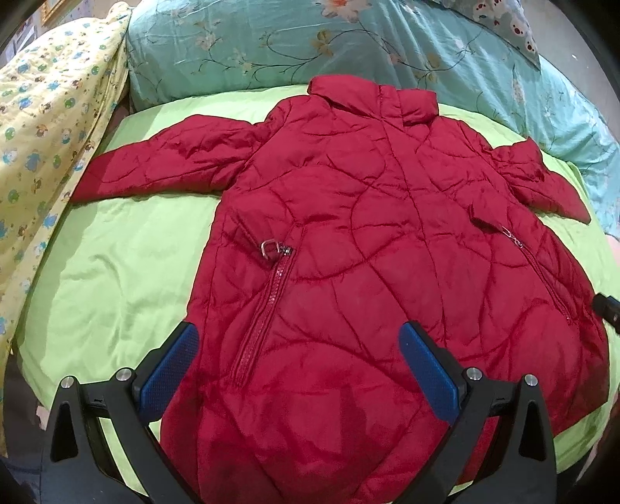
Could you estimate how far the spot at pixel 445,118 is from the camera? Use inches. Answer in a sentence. The spot at pixel 445,118 is at a depth of 14.7 inches.
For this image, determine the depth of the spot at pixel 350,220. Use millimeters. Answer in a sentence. From where the picture was taken, the spot at pixel 350,220 is about 244 millimeters away.
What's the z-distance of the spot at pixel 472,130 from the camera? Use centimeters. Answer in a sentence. Along the camera's viewing axis, the spot at pixel 472,130 is 34.9 centimeters out.
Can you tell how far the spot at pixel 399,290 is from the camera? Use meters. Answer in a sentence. The z-distance from the camera to the spot at pixel 399,290 is 0.203 meters.
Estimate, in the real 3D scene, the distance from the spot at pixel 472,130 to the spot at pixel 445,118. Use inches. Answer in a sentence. The 3D distance between the spot at pixel 472,130 and the spot at pixel 445,118 comes to 2.6 inches.
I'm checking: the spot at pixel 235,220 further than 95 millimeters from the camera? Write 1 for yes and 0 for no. 1
